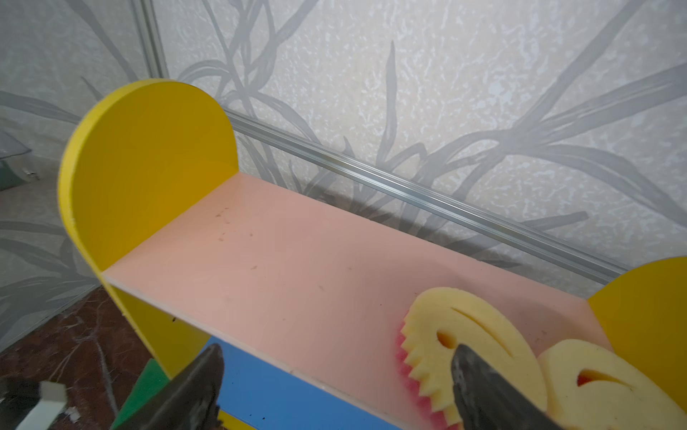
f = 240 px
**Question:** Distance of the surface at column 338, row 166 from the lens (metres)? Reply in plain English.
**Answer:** Depth: 0.507 m.

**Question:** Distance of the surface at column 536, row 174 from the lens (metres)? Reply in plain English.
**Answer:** Depth: 0.389 m.

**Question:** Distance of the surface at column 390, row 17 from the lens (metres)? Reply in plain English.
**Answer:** Depth: 0.371 m.

